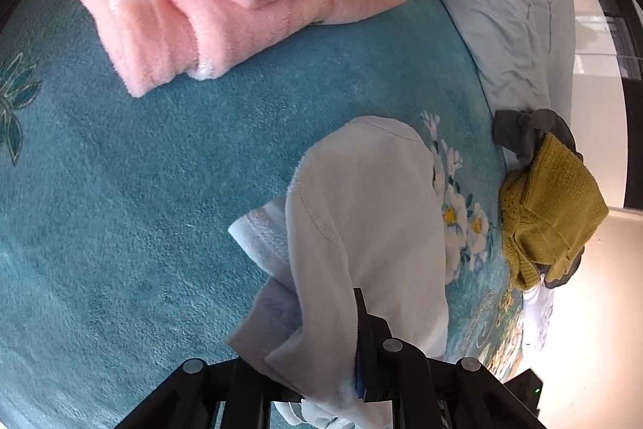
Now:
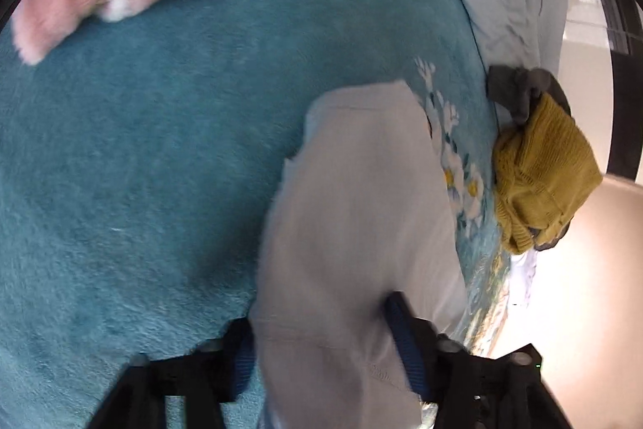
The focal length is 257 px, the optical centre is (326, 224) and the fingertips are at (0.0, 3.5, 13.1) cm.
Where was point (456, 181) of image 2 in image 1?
[459, 218]
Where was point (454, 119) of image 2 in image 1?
[457, 163]
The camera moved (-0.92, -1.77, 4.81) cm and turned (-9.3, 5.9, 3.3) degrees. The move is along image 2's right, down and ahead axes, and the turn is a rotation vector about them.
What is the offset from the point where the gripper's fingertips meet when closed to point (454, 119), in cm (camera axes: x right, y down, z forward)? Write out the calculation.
In image 1: (457, 163)
Lens distortion: too large to triangulate
Depth ≈ 24.0 cm
Right of the camera ≈ 14.0 cm
Down from the camera ≈ -11.6 cm
From the fingertips = (right, down, depth) - fingertips = (14.0, -11.6, 24.0) - (0.0, 3.5, 13.1) = (14.0, -15.1, 10.9) cm
Is that point where the fingertips would close? no
